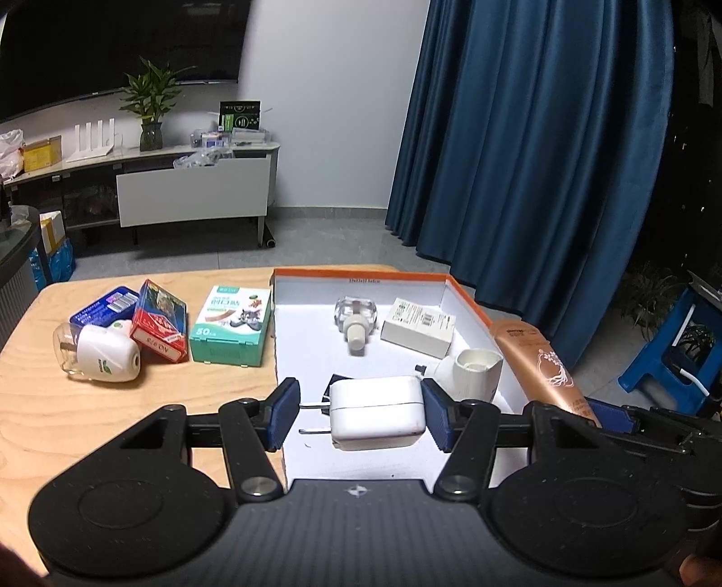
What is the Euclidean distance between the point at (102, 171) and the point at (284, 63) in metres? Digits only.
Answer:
0.961
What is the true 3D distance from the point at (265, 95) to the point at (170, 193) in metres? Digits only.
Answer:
0.711
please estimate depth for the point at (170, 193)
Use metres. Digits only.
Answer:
1.043
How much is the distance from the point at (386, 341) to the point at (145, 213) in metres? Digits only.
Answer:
1.132
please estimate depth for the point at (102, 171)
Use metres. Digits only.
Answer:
0.968
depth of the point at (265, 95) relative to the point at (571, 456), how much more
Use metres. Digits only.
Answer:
1.277
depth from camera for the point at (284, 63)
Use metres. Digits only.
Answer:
1.268
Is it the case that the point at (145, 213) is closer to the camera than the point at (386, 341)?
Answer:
no
